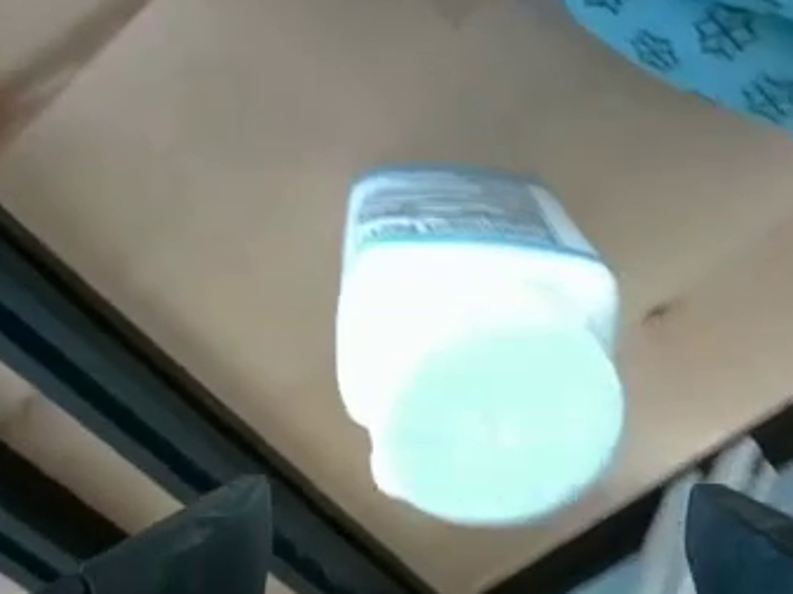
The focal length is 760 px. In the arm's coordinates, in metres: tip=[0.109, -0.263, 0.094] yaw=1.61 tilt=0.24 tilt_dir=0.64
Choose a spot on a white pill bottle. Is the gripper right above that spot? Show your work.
White pill bottle: pixel (475, 346)
Where the gripper would land: (478, 484)
Offset right in the image ≈ 0.000 m
Offset up in the image ≈ 0.021 m
Image right, in the arm's axes = (cos(yaw), sin(yaw)) = (cos(1.61), sin(1.61)) = (-0.039, 0.999)
Image up, in the arm's axes = (-sin(yaw), cos(yaw)) = (-0.999, -0.039)
Move = offset right * image right + offset up * image up = 0.000 * (-0.039, 0.999) + 0.021 * (-0.999, -0.039) = (-0.021, -0.001) m
Target = tip + move = (0.109, -0.263) + (-0.021, -0.001) = (0.088, -0.264) m
Distance to move = sqrt((-0.021)^2 + (-0.001)^2) = 0.021 m
Lined up (within 0.02 m)? 0.021 >= 0.02, so no
